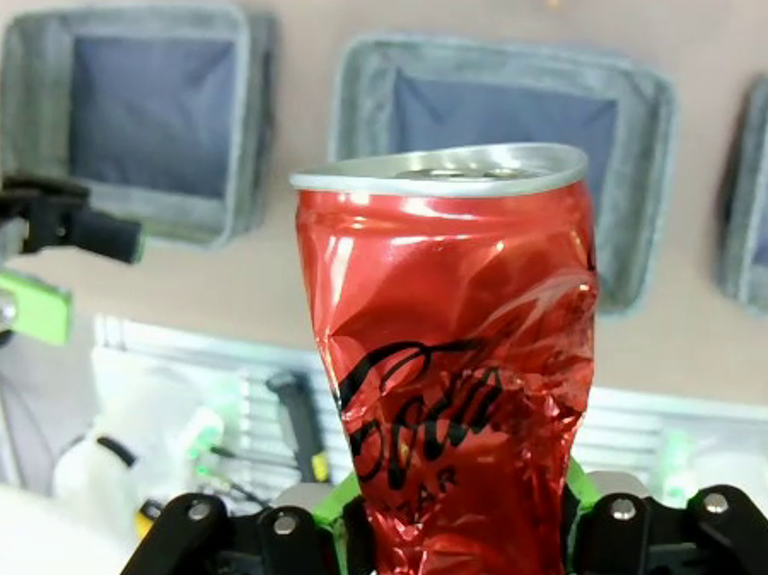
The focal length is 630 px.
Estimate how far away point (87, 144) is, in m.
0.611
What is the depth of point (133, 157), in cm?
61.1
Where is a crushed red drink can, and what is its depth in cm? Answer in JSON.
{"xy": [451, 280], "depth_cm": 9.9}
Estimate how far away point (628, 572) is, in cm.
8.6
